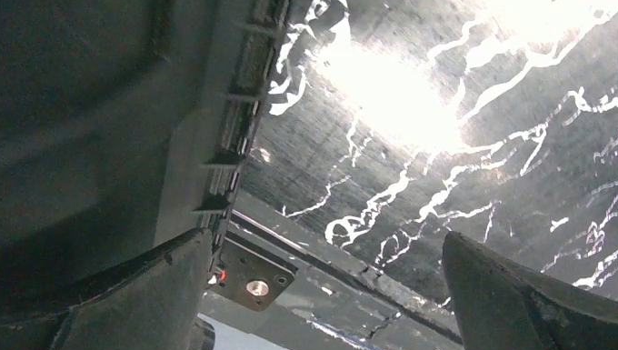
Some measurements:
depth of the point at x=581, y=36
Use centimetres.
22.5 centimetres.
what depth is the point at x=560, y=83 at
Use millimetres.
242 millimetres.
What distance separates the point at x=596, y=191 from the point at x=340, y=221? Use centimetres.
19.6 centimetres.
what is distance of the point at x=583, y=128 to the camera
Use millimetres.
256 millimetres.
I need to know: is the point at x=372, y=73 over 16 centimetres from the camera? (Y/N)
Y.
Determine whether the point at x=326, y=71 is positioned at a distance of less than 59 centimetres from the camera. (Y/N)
Y.
